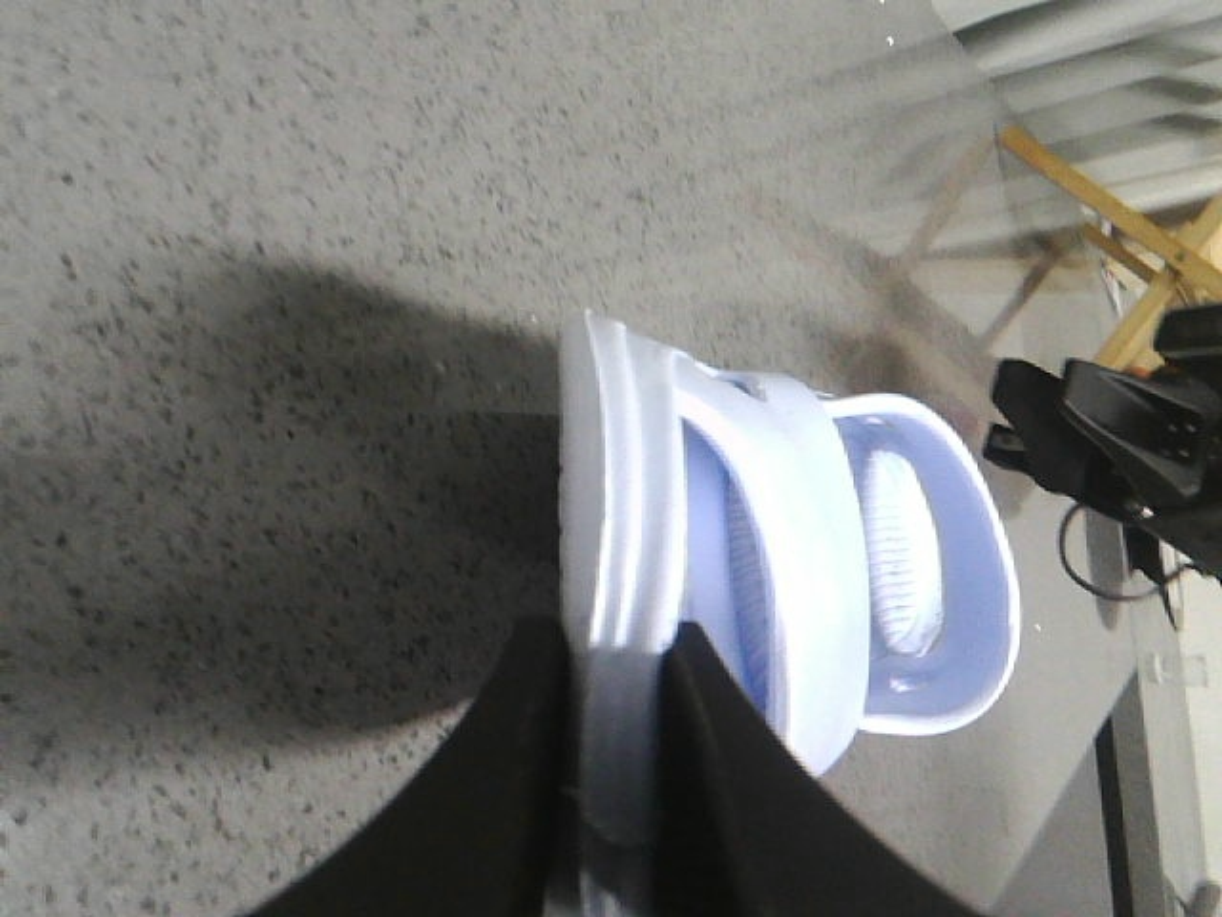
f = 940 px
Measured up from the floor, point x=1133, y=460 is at 13.2 cm.
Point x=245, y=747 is 0.0 cm above the floor.
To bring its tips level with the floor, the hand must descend 10.8 cm.
